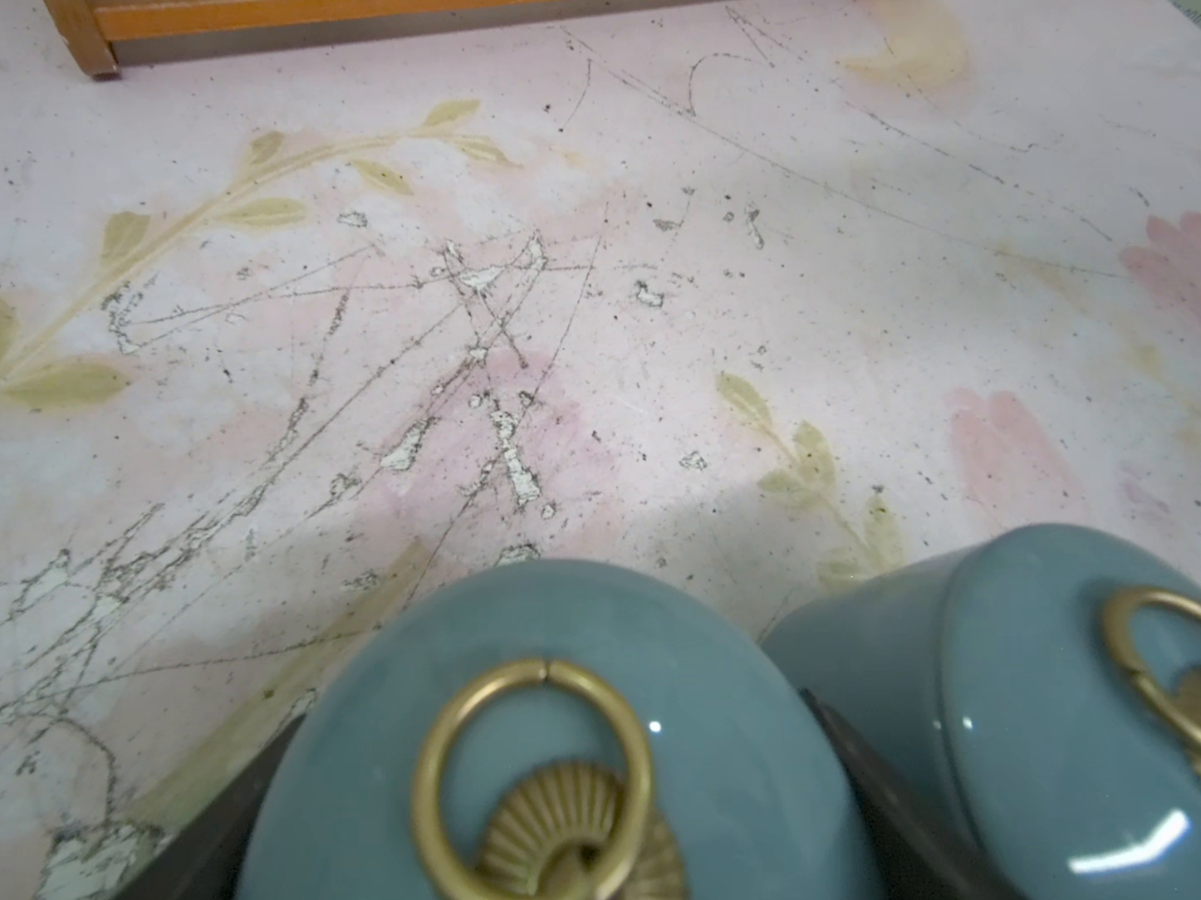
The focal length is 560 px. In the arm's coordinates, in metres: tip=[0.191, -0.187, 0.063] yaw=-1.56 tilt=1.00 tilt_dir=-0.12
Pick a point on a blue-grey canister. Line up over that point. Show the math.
Blue-grey canister: at (707, 717)
Spot straight below the gripper: (560, 742)
Gap right in the image ≈ 0.012 m
Gap up in the image ≈ 0.001 m
Image right, in the arm's axes = (cos(yaw), sin(yaw)) = (cos(-1.56), sin(-1.56)) = (0.011, -1.000)
Image up, in the arm's axes = (-sin(yaw), cos(yaw)) = (1.000, 0.011)
Move = gap right × image right + gap up × image up = 0.012 × (0.011, -1.000) + 0.001 × (1.000, 0.011) = (0.001, -0.012) m
New position = tip + move = (0.191, -0.187) + (0.001, -0.012) = (0.192, -0.199) m
Length of the move = √(0.001² + (-0.012)²) = 0.012 m
Lined up before the move (within 0.02 m)? 0.012 < 0.02, so yes
